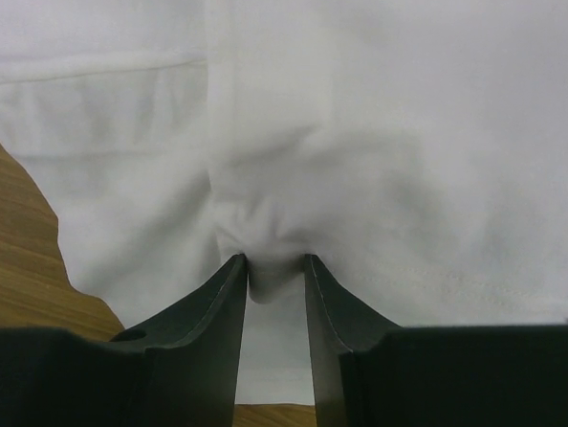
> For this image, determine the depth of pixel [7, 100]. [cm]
~13.9 centimeters
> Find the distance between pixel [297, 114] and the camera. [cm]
~12.5 centimeters
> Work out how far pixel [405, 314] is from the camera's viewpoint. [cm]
~15.3 centimeters
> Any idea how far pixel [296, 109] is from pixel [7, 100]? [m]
~0.108 meters
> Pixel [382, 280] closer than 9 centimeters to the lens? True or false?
false
